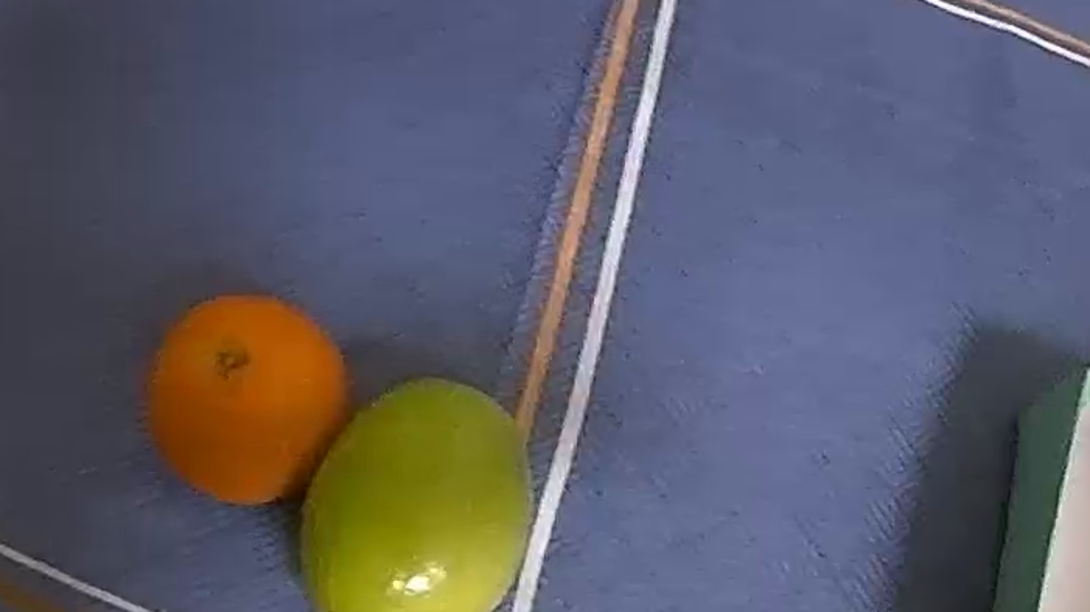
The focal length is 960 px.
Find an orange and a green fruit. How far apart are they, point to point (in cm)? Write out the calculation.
Orange: pixel (249, 389), depth ≈ 15.9 cm
Green fruit: pixel (414, 530), depth ≈ 15.0 cm
Difference in the image plane ≈ 3.7 cm
Depth difference = 15.9 - 15.0 = 0.9 cm
Straight-line distance = sqrt(difference in the image plane^2 + depth difference^2) = sqrt(3.7^2 + 0.9^2) = 3.8 cm
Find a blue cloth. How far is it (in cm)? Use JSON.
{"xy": [897, 151], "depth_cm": 22.9}
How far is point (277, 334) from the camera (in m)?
0.165
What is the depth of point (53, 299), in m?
0.188
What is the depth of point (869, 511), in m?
0.192
